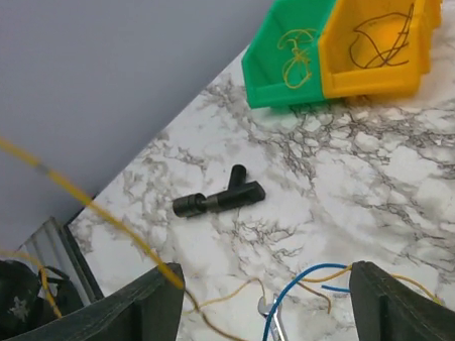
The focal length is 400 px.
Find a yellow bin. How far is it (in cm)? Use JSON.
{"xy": [374, 44], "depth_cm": 52.9}
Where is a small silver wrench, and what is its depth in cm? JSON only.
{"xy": [277, 333], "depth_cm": 38.5}
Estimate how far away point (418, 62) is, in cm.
43.8
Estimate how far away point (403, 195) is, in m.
0.41
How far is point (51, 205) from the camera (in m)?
0.72
